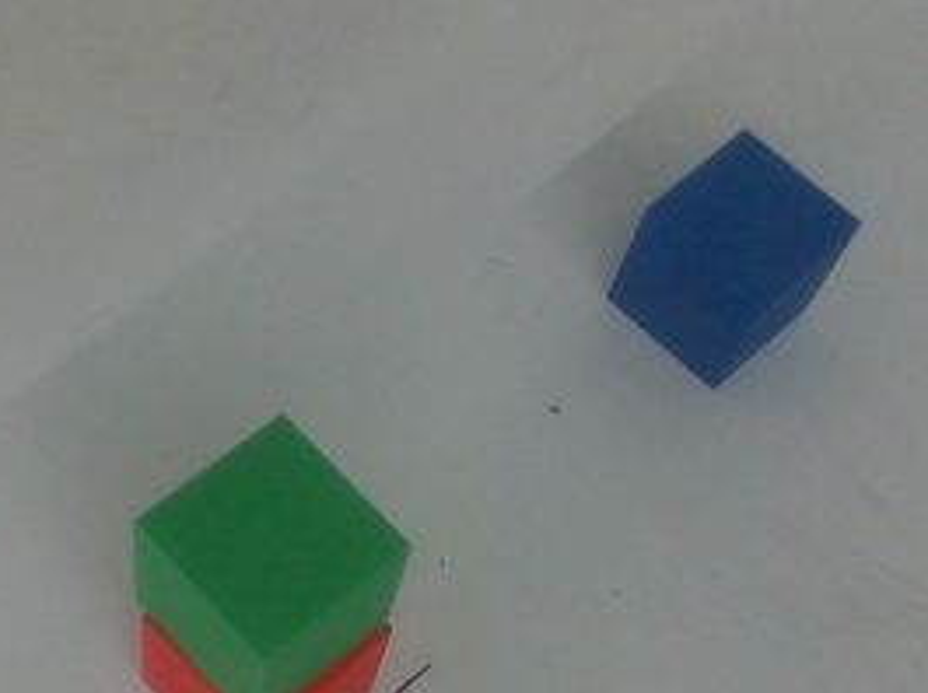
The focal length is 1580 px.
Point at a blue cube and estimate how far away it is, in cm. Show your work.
Location: (747, 232)
Endpoints: (658, 337), (799, 173)
Apparent size = sqrt((799 - 658)^2 + (337 - 173)^2) = 216 px
Actual size ≈ 7.0 cm
Distance = focal length * actual size / apparent size = 1580 * 7.0 / 216 = 51.2 cm
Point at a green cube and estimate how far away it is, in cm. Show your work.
Location: (271, 554)
Endpoints: (189, 481), (346, 651)
Apparent size = sqrt((346 - 189)^2 + (651 - 481)^2) = 231 px
Actual size ≈ 5.9 cm
Distance = focal length * actual size / apparent size = 1580 * 5.9 / 231 = 40.4 cm
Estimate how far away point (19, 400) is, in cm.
54.3
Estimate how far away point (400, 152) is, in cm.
60.4
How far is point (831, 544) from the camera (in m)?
0.532
